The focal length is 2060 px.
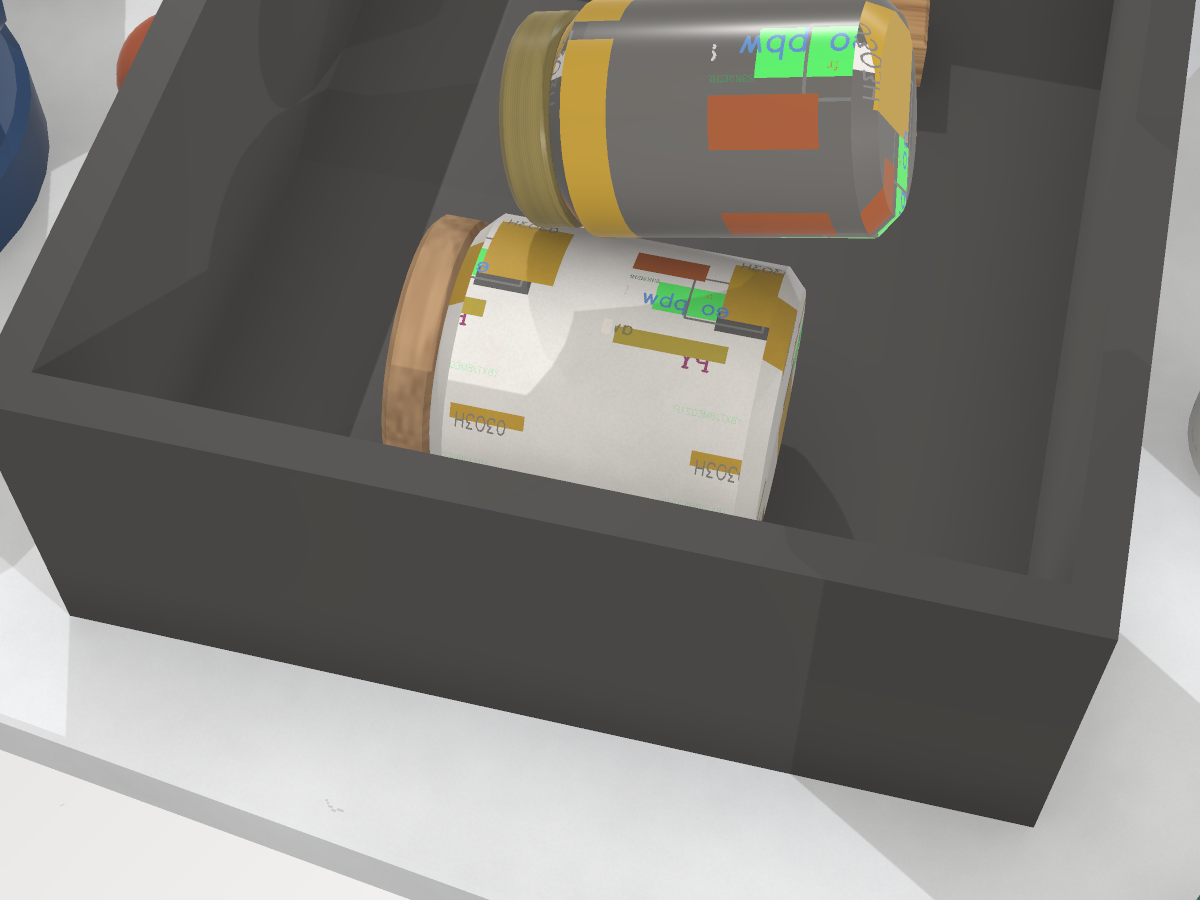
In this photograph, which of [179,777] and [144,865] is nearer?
[179,777]

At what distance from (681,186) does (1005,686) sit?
16.1cm

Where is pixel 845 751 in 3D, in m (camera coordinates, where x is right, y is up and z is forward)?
(0.070, -0.086, 0.590)

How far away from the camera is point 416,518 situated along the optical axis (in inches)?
21.04

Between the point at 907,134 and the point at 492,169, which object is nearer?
the point at 907,134

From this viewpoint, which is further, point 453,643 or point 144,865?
point 144,865

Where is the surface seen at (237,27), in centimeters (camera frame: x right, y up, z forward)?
(-11.4, 13.3, 64.8)

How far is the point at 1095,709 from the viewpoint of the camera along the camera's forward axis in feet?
2.041

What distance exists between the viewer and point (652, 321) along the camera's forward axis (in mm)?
588

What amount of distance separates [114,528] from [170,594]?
0.036m

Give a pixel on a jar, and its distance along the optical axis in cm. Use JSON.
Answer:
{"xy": [595, 361], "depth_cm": 58.6}

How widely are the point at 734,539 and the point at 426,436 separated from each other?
12.7 centimetres

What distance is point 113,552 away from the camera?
59.6 centimetres

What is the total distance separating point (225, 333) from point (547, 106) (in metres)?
0.172

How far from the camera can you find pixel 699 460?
585 millimetres

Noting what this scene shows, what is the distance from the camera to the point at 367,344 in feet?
2.271

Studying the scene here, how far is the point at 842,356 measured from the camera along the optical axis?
688 millimetres

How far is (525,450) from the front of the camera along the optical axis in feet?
1.955
